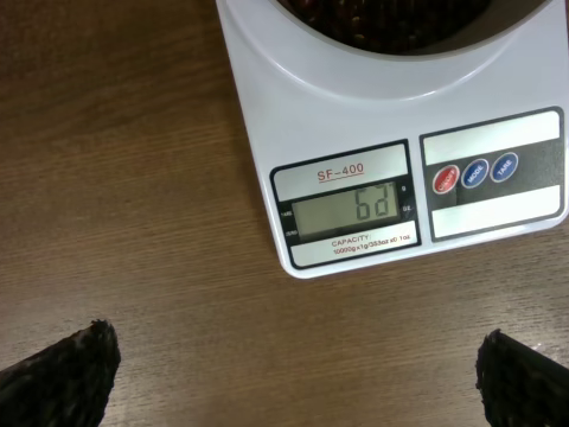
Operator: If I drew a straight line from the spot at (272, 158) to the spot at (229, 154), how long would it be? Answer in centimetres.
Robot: Roughly 3.5 cm in a straight line.
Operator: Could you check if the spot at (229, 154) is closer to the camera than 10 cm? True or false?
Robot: False.
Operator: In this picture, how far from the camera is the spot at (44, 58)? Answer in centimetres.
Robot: About 20.9 cm.
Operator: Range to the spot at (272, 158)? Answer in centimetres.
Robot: The depth is 18.6 cm.
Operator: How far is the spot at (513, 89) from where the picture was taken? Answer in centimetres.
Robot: Around 17.2 cm.
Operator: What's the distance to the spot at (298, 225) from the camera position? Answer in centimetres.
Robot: That's 19.7 cm.
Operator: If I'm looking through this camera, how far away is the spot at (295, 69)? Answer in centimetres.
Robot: That's 17.0 cm.
